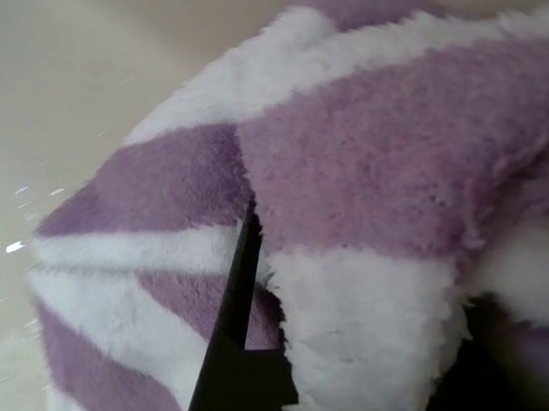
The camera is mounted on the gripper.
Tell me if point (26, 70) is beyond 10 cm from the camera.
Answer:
yes
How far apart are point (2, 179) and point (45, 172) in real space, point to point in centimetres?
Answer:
2.0
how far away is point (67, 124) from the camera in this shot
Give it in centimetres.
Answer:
20.1
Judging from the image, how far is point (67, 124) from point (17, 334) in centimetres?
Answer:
8.5
